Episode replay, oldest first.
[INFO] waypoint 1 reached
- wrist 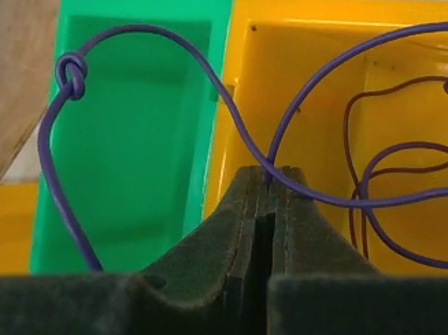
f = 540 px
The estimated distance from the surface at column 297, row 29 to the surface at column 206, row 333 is 5.2 inches.
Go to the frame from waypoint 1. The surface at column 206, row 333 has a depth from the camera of 1.9 inches.
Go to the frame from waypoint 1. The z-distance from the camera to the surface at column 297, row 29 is 6.5 inches.
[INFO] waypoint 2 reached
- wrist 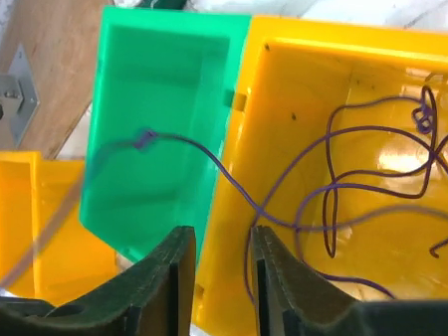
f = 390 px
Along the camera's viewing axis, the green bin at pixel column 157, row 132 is 11.0 inches out.
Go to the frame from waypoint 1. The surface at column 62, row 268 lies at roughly 11.5 inches from the camera.
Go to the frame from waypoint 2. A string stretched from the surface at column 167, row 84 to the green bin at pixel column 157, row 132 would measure 1.3 inches.
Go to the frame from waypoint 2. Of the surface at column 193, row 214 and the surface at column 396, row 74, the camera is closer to the surface at column 396, row 74.
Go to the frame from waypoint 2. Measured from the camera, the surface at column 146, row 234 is 11.8 inches away.
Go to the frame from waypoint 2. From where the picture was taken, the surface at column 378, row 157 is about 7.7 inches away.
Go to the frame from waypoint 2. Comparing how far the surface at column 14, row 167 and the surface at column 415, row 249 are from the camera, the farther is the surface at column 14, row 167.
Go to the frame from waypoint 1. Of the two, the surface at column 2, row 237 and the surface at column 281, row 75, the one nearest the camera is the surface at column 281, row 75.
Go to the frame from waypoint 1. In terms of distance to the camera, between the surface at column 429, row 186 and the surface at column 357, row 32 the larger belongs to the surface at column 429, row 186.
